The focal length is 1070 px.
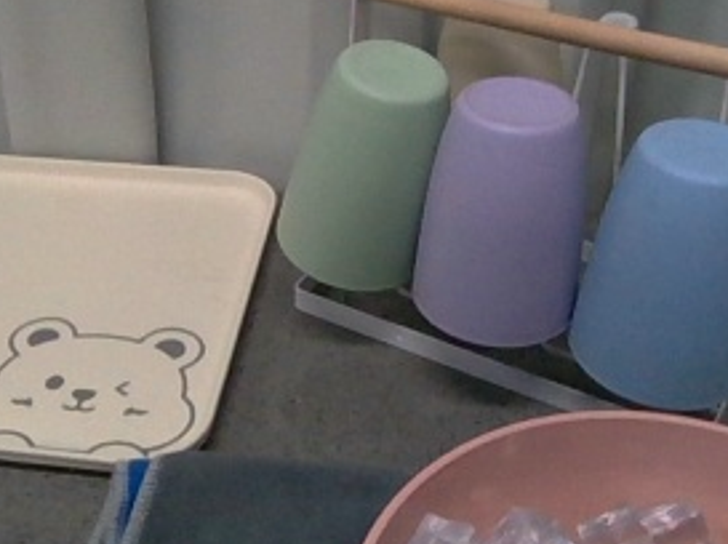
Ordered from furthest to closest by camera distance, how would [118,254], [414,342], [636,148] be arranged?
[118,254]
[414,342]
[636,148]

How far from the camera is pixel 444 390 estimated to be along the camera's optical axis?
21.70 inches

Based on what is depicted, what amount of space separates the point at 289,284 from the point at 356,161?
14.9 centimetres

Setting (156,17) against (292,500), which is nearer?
(292,500)

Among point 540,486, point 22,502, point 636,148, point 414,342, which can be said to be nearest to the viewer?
point 540,486

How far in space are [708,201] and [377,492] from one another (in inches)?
7.15

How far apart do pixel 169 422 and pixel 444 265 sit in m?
0.155

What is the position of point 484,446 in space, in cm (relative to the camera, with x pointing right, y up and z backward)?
(4.0, -5.9, -37.3)

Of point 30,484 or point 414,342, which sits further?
point 414,342

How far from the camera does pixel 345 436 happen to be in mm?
521

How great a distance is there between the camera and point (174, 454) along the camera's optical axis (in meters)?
0.468

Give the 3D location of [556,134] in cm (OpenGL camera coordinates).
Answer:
(7.9, 5.8, -44.7)

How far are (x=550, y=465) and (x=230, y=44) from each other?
1.233 ft

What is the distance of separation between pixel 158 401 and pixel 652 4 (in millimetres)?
399

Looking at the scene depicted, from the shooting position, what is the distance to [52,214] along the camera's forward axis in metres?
0.671

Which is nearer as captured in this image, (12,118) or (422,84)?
(422,84)

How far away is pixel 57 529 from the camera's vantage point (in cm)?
46.2

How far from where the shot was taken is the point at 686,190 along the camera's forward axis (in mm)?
420

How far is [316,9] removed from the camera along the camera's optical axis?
62.8 centimetres

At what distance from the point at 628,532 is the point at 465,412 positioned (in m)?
0.168

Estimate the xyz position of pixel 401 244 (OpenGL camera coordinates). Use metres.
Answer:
(0.017, 0.014, -0.516)

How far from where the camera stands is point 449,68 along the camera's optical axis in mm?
575

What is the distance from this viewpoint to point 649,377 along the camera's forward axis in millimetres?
462
